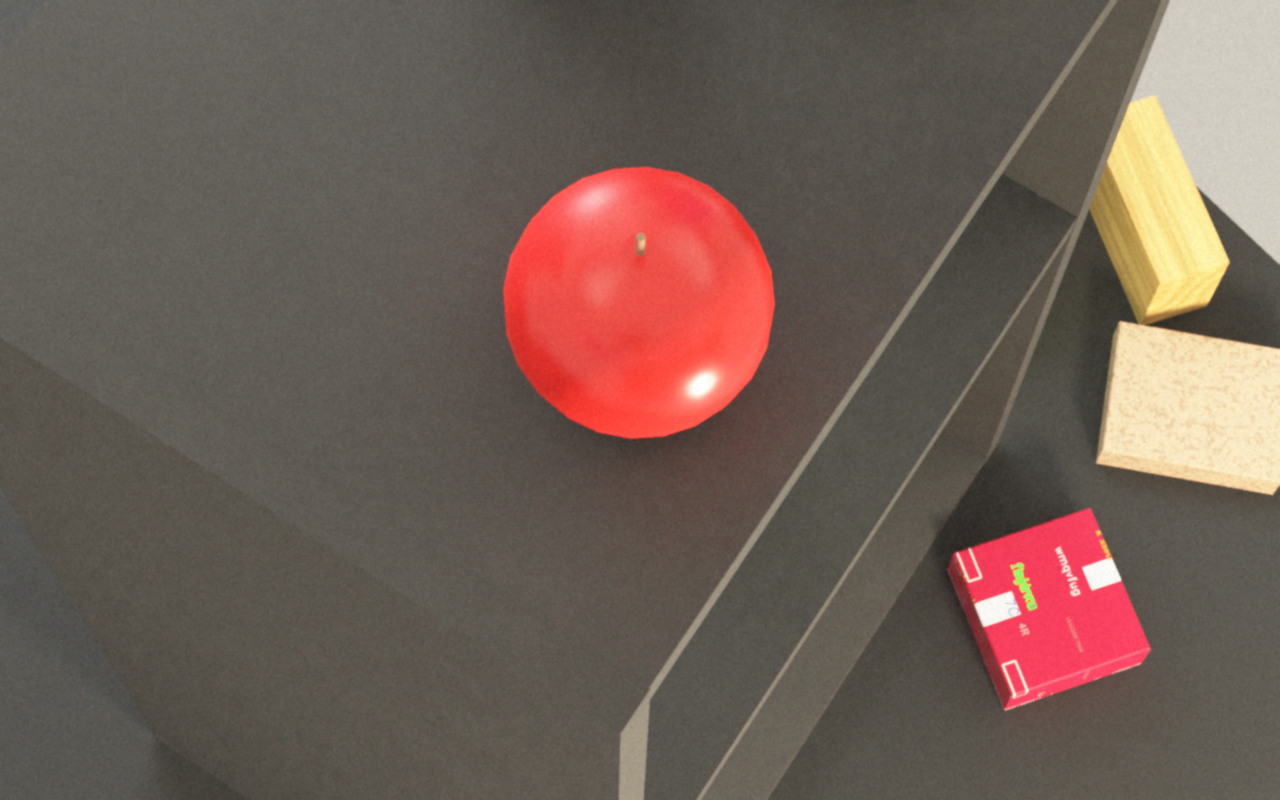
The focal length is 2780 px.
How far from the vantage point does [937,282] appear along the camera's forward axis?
116.1 cm

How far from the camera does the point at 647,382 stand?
763mm

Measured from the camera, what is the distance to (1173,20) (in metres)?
2.450

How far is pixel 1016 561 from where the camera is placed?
1418 mm

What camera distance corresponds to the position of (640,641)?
2.605ft

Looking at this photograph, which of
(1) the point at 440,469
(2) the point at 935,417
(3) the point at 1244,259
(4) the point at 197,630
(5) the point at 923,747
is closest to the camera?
(1) the point at 440,469

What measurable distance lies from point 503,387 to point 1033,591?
2.121ft

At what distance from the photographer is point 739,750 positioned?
1396 mm

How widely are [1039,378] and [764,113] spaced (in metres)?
0.660

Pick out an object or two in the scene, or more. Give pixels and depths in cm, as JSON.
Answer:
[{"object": "block", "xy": [1156, 220], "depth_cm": 145.5}]

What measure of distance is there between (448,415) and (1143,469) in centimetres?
72.2

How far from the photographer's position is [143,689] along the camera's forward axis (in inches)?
50.63

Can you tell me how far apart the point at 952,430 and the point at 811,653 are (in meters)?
0.140

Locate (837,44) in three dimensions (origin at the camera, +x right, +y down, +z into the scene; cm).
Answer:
(6.1, -11.0, 86.3)

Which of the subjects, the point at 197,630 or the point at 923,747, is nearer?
the point at 197,630

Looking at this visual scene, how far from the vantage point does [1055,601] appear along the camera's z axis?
141.1 cm

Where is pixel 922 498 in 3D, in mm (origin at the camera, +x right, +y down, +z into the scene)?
(147, 51, 1444)

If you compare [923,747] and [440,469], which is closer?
[440,469]
